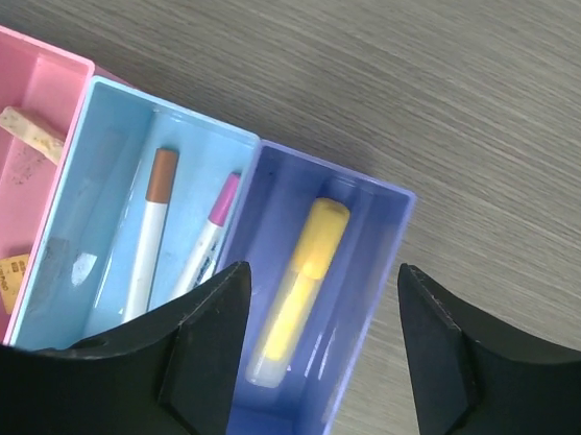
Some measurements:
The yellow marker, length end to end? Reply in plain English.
I'd guess 12.0cm.
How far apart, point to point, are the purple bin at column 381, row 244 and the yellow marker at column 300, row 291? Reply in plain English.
Around 6.1cm, point to point.
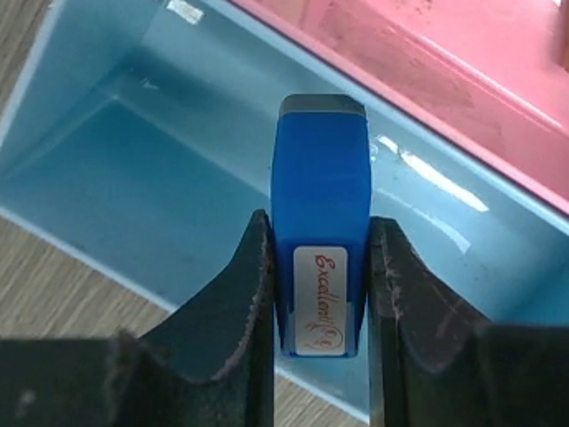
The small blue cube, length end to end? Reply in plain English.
I'd guess 5.4cm.
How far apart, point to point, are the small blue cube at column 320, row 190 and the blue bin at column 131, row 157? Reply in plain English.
Around 9.5cm, point to point.
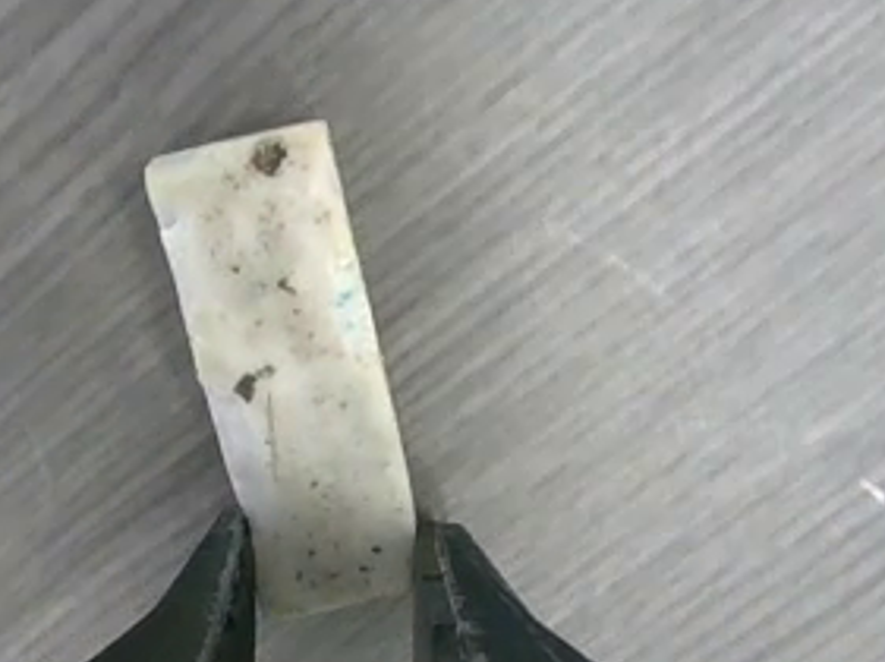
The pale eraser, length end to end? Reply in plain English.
I'd guess 5.5cm.
